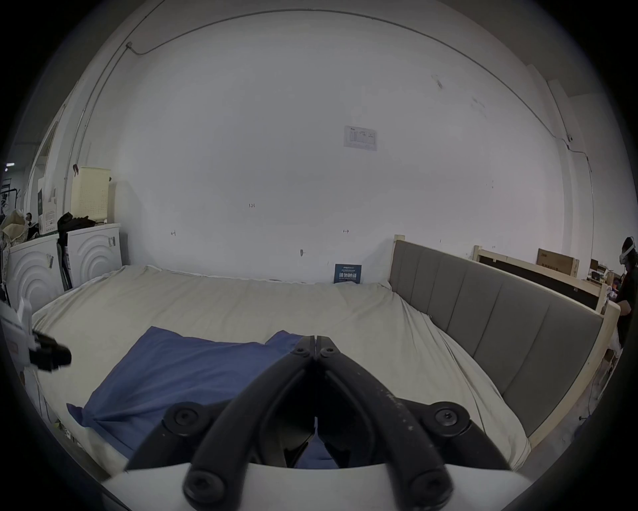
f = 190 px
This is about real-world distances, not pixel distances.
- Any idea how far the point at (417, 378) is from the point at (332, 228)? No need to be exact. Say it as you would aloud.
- Ninety-five centimetres.
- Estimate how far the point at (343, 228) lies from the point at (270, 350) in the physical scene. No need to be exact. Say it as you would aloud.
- Eighty-eight centimetres.
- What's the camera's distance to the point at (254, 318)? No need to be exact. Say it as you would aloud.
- Sixty-seven centimetres.
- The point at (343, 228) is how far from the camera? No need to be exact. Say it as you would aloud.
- One hundred eighteen centimetres.
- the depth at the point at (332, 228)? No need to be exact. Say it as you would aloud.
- One hundred eighteen centimetres.
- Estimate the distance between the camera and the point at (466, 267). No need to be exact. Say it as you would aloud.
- Fifty centimetres.
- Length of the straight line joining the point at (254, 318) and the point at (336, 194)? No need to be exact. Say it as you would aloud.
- Eighty-six centimetres.
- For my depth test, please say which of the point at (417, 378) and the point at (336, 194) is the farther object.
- The point at (336, 194).
